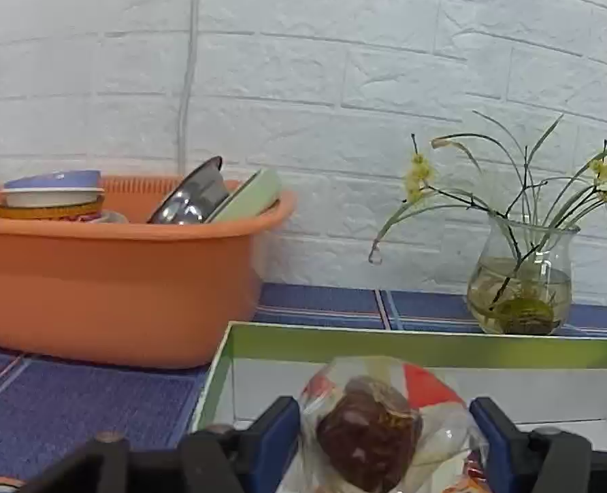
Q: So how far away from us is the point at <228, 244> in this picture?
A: About 34.1 centimetres.
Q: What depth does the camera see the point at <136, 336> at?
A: About 35.2 centimetres.
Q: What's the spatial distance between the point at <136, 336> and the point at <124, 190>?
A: About 26.5 centimetres.
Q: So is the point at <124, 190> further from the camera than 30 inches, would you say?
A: No.
